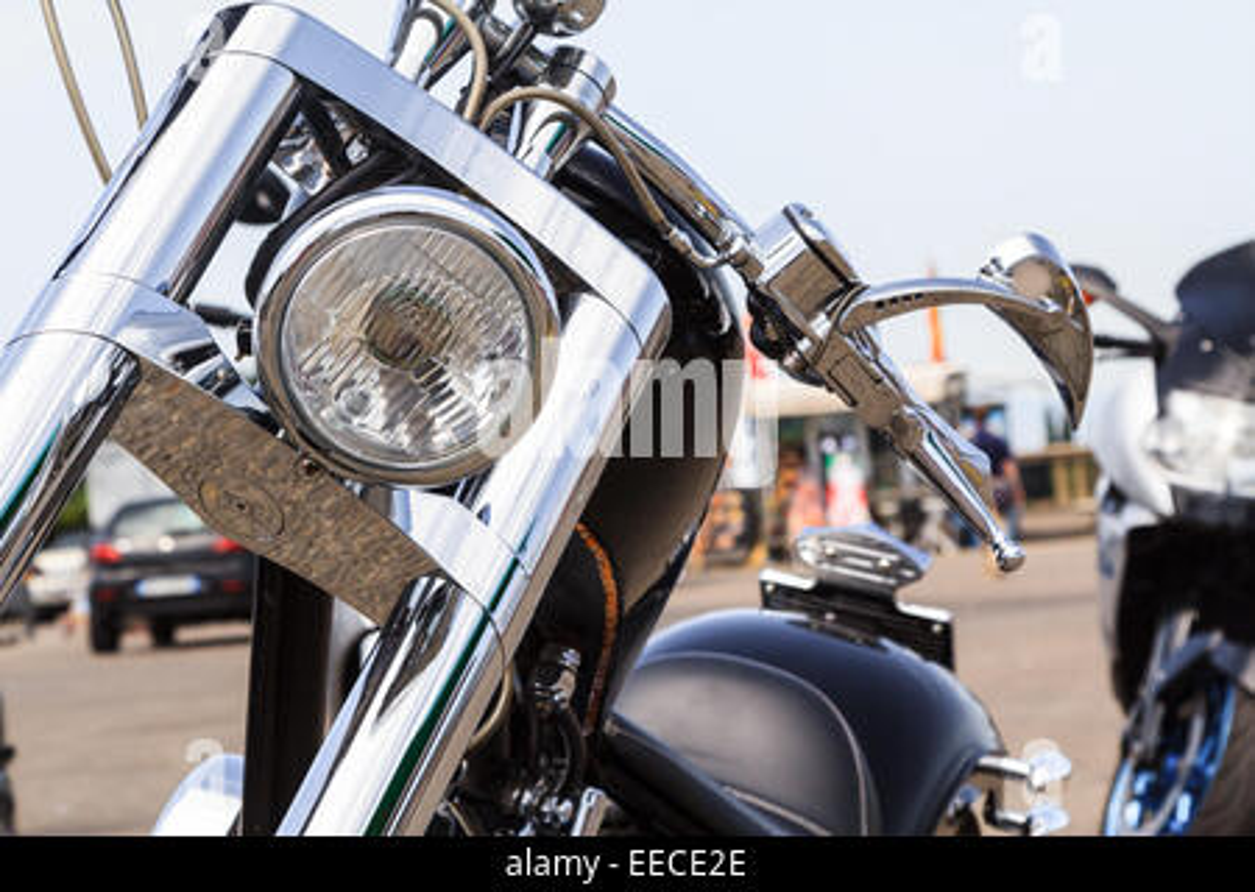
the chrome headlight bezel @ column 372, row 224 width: 0.18 meters
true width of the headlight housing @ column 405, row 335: 0.19 meters
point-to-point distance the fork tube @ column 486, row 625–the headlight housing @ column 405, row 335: 0.19 meters
